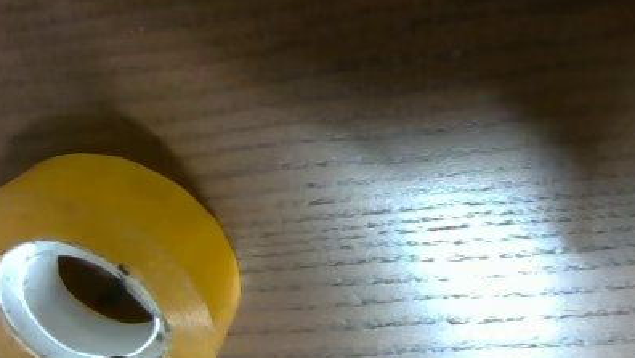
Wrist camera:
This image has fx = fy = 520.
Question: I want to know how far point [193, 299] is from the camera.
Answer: Maybe 4.0 in.

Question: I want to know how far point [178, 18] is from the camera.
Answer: Maybe 3.9 in.

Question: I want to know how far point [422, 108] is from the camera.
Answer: Maybe 3.9 in.

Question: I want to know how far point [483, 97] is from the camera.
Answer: Maybe 3.7 in.

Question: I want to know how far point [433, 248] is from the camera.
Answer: Maybe 4.3 in.

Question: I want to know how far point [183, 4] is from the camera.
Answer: Maybe 3.8 in.

